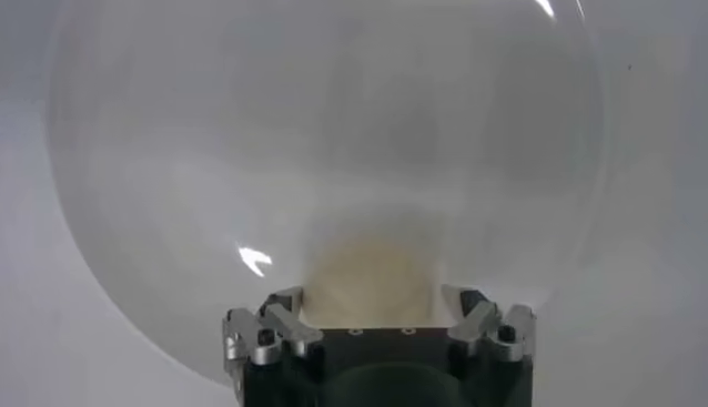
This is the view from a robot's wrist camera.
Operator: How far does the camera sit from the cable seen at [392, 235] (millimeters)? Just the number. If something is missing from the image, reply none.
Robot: none
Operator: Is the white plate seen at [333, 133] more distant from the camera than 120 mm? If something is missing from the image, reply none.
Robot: yes
